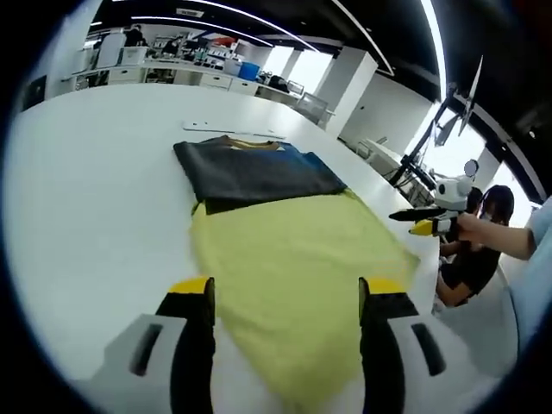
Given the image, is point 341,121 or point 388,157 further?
point 341,121

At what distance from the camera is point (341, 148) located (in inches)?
29.16

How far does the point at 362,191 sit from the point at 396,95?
4.871m

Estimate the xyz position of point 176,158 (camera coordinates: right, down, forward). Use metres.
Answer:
(-0.172, -0.071, 0.248)

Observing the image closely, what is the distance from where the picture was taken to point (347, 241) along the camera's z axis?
25.8cm

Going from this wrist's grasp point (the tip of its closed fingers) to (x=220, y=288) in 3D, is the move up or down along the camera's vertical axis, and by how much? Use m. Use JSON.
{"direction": "down", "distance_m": 0.023}

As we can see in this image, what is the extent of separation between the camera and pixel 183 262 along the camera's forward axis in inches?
5.62

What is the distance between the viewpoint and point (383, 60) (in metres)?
2.757

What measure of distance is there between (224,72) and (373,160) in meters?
2.446

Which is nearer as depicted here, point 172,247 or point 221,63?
point 172,247

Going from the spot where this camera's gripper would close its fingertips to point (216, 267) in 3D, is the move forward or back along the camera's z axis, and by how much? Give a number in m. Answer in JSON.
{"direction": "forward", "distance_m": 0.026}

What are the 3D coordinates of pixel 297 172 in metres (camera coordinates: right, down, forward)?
(0.025, -0.060, 0.351)

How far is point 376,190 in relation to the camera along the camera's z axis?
20.88 inches

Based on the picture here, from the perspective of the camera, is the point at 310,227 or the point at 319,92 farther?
the point at 319,92

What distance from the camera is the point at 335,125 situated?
3.993m

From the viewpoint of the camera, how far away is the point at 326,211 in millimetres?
296

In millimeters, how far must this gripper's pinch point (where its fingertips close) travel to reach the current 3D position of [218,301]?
61

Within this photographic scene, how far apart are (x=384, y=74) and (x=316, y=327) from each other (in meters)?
5.582

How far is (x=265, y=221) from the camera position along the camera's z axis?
222mm

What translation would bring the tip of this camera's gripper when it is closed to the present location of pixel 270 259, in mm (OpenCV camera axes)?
(-12, 8, 60)

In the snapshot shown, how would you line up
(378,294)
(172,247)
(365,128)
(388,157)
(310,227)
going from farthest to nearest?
(365,128) > (388,157) > (310,227) > (172,247) > (378,294)

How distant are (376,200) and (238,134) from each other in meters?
0.403

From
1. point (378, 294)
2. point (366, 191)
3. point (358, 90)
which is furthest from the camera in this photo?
point (358, 90)

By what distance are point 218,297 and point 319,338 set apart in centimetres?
10.1

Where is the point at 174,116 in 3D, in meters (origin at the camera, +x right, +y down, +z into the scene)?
(-0.275, -0.215, 0.357)

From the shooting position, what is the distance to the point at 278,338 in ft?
0.405

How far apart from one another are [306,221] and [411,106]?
5.008 m
